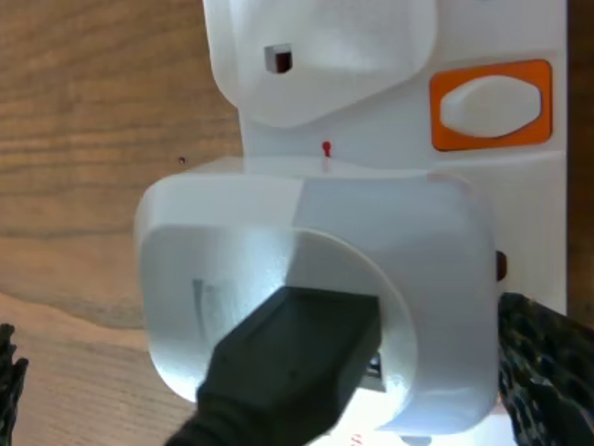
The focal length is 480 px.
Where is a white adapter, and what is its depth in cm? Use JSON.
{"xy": [387, 15], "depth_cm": 8.8}
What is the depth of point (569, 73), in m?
0.102
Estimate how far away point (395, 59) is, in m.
0.089
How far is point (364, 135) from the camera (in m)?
0.098
